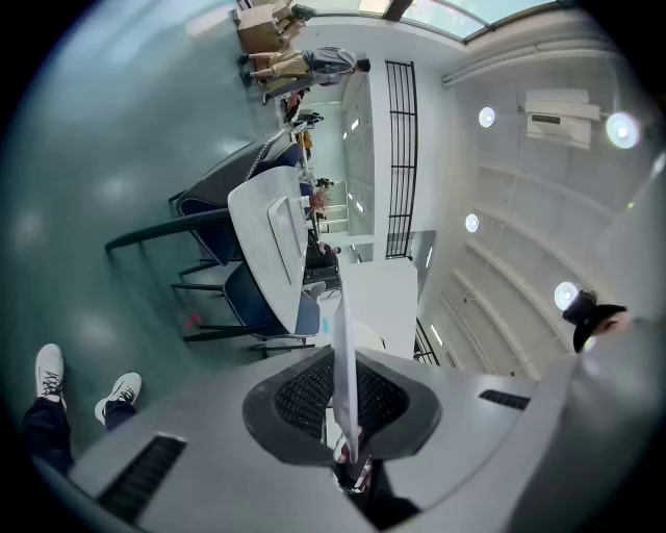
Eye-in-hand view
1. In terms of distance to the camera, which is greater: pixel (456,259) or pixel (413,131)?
pixel (456,259)
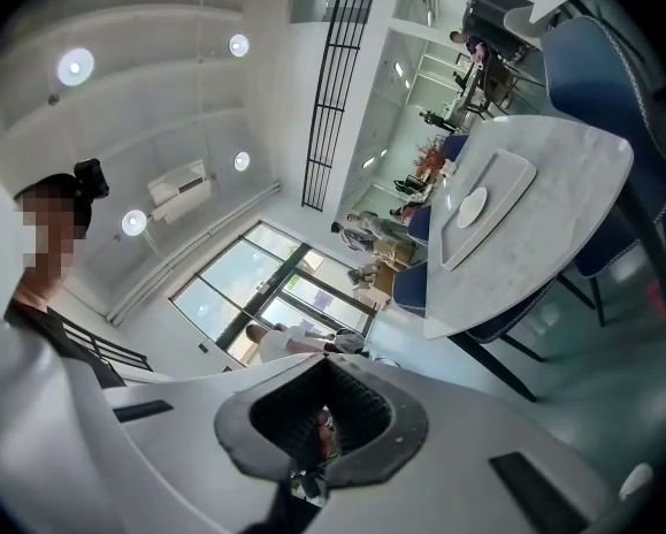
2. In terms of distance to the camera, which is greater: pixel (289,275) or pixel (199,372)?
pixel (289,275)
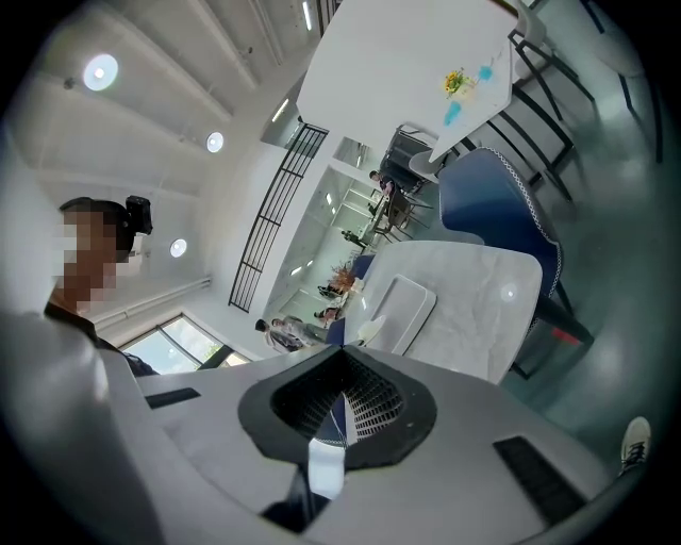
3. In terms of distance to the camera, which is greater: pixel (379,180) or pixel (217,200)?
pixel (217,200)
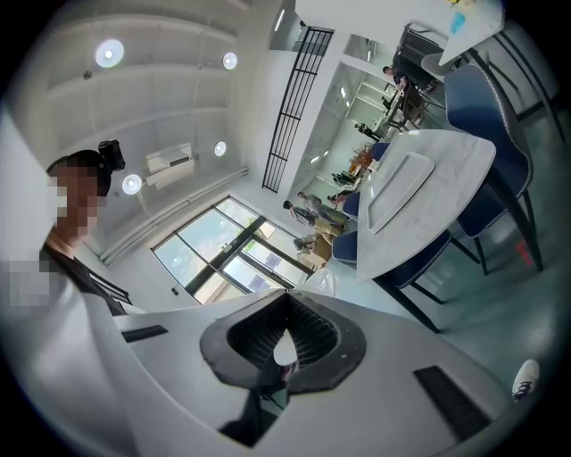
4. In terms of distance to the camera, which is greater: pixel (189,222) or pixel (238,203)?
pixel (238,203)
